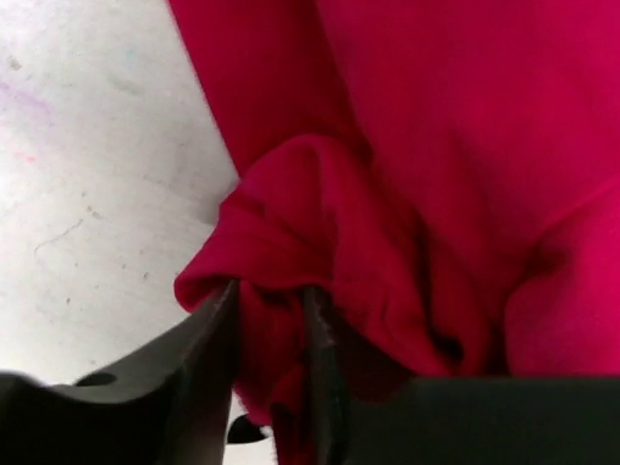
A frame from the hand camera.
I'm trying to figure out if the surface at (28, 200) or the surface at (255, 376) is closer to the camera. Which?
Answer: The surface at (255, 376)
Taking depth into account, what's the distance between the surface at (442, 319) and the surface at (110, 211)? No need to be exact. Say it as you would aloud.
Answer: One hundred twenty-eight millimetres
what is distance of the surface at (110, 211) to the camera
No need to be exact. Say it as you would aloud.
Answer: One hundred eighty millimetres
